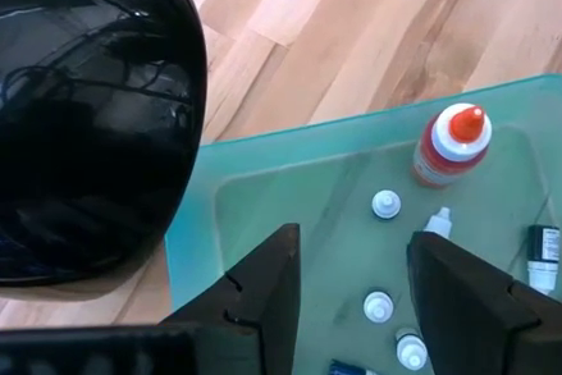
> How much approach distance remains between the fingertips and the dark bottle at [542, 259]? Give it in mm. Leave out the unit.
131
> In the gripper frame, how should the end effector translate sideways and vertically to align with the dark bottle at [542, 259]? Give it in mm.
right: 130; down: 86
